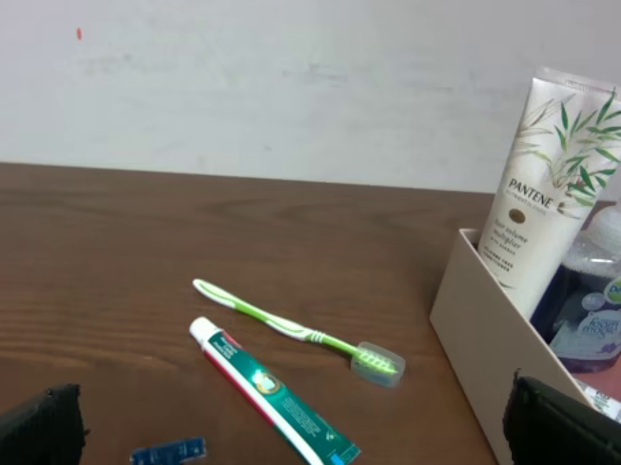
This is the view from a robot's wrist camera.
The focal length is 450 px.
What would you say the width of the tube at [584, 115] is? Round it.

A gripper closing on the tube at [584, 115] needs an opening of about 6 cm.

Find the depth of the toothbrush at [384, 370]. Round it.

The toothbrush at [384, 370] lies at roughly 31 cm from the camera.

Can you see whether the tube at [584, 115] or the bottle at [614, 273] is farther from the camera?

Checking the tube at [584, 115] against the bottle at [614, 273], the farther from the camera turns out to be the bottle.

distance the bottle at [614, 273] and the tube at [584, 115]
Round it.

The Euclidean distance from the bottle at [614, 273] to the tube at [584, 115] measures 12 cm.

